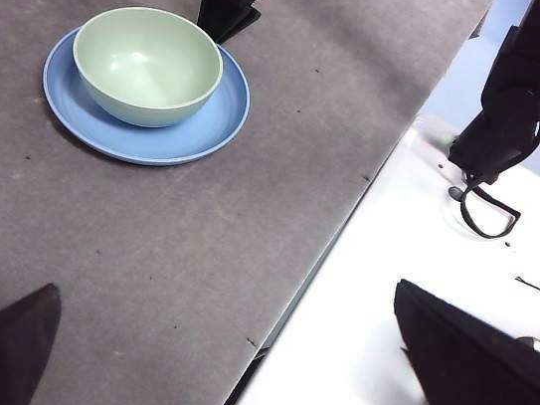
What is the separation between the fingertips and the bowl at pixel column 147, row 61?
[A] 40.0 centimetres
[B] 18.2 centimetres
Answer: [A]
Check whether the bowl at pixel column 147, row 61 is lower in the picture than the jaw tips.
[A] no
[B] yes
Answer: [A]
